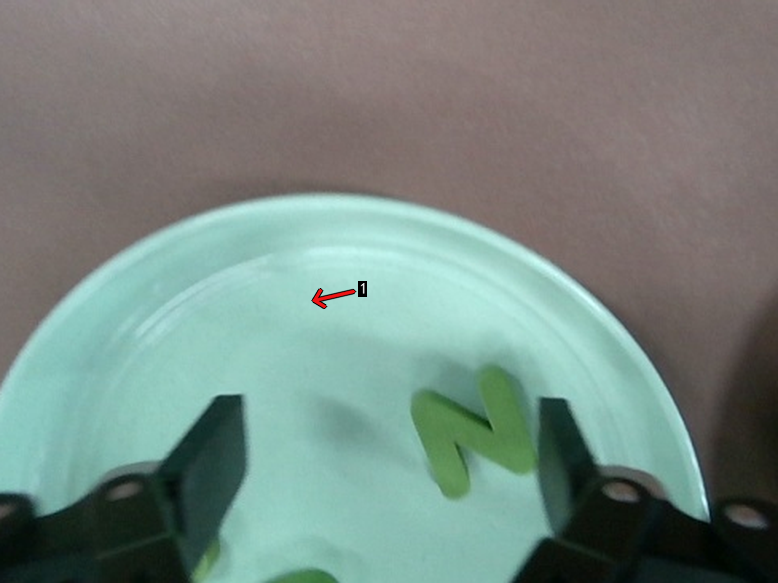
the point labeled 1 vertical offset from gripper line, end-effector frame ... Up 3.5 centimeters.
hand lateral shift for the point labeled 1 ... Left 2.2 centimeters.
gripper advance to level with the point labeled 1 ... 1.5 centimeters.
